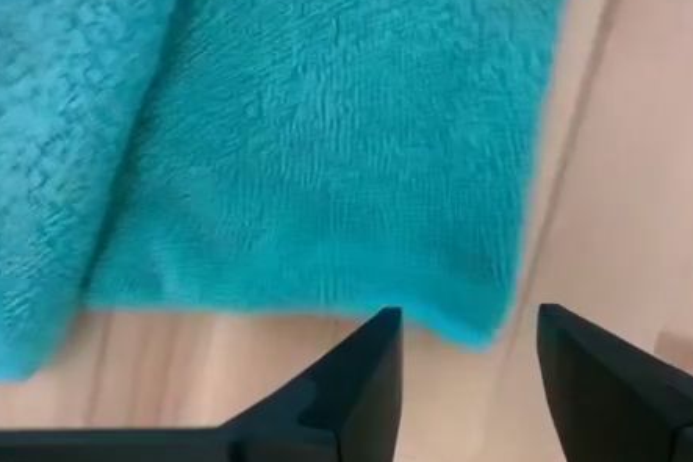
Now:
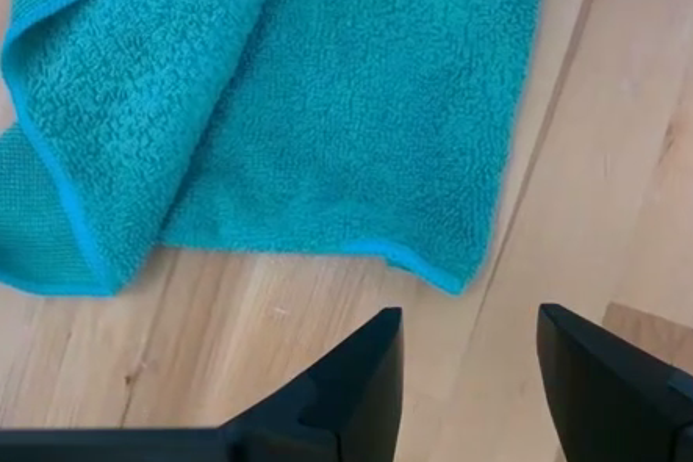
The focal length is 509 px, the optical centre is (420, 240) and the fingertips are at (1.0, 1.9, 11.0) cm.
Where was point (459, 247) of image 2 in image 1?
[480, 288]
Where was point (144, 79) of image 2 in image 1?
[23, 86]
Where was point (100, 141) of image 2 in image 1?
out of view
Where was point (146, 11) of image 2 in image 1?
out of view
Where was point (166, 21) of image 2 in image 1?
out of view
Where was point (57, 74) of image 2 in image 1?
out of view
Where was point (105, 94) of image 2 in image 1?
out of view
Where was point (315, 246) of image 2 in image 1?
[294, 300]
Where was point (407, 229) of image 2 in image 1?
[411, 268]
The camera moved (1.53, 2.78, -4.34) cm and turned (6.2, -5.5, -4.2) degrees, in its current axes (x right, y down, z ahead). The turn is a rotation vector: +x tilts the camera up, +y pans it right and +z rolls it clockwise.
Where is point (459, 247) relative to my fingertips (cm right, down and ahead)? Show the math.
Same point in image 1: (480, 288)
Lens distortion: small
Corrected for the turn = (480, 288) rotated by (-6.2, 5.5, 4.2) degrees = (526, 352)
Disparity in y = 352 − 247 = 105 px
Pixels from centre = 352 − 240 = 112 px
Depth = (focal length × move down − pixels from centre × move ahead) ÷ disparity = (509 × 2.78 − 112 × (-4.34)) ÷ 105 = (1415.02 − (-486.08)) ÷ 105 = 1901.1 ÷ 105 = 18.1 cm
Right of the camera = (x − centre x) × depth ÷ focal length = (459 − 420) × 18.1 ÷ 509 = 1.4 cm
Down from the camera = (y − centre y) × depth ÷ focal length = (247 − 240) × 18.1 ÷ 509 = 0.2 cm
From the fingertips = (right, down, depth) − fingertips = (1.4, 0.2, 18.1) − (1.0, 1.9, 11.0) = (0.4, -1.7, 7.1) cm
Between the fingers? no
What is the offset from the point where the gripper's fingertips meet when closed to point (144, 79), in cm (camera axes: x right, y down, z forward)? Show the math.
Same point in image 1: (23, 86)
Lens distortion: small
Corrected for the turn = (23, 86) rotated by (-6.2, 5.5, 4.2) degrees = (115, 128)
Disparity in y = 128 − 79 = 49 px
Pixels from centre = 128 − 240 = -112 px
Depth = (focal length × move down − pixels from centre × move ahead) ÷ disparity = (509 × 2.78 − (-112) × (-4.34)) ÷ 49 = (1415.02 − 486.08) ÷ 49 = 928.94 ÷ 49 = 19.0 cm
Right of the camera ≈ -10.4 cm
Down from the camera ≈ -6.1 cm
From the fingertips = (right, down, depth) − fingertips = (-10.4, -6.1, 19.0) − (1.0, 1.9, 11.0) = (-11.4, -8.0, 8.0) cm
Between the fingers? no
